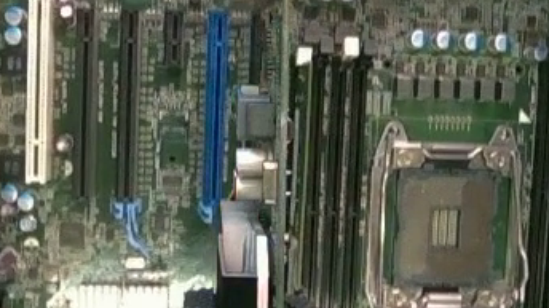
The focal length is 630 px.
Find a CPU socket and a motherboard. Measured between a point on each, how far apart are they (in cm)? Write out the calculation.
CPU socket: at (444, 200), depth ~ 30.3 cm
Motherboard: at (401, 85), depth ~ 29.6 cm
Offset in the image plane ~ 6.0 cm
Depth offset = 30.3 - 29.6 = 0.7 cm
Straight-line distance = sqrt(offset in the image plane**2 + depth offset**2) = sqrt(6.0**2 + 0.7**2) = 6.0 cm
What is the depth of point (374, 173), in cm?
30.0
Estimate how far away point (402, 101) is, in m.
0.30
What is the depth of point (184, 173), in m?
0.30
